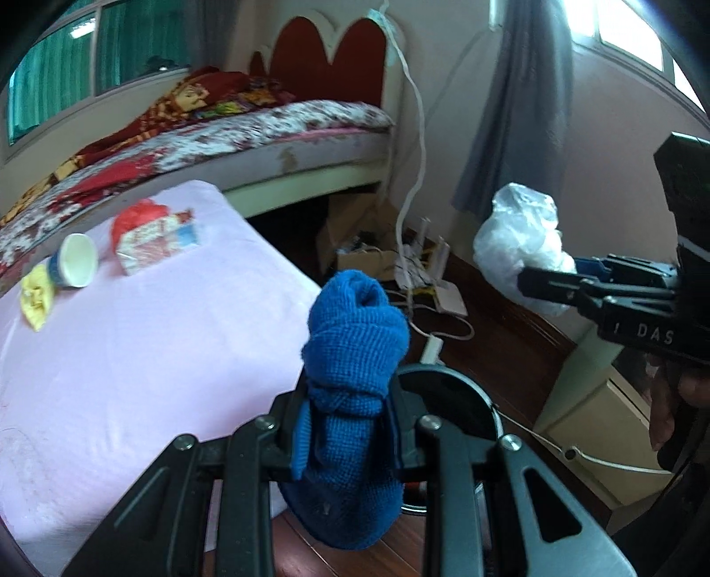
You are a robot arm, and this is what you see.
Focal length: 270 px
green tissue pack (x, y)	no green tissue pack in view
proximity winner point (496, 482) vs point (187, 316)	point (496, 482)
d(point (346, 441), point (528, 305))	14.1 cm
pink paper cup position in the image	no pink paper cup visible
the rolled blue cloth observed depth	9.0 cm
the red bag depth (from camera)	27.7 cm
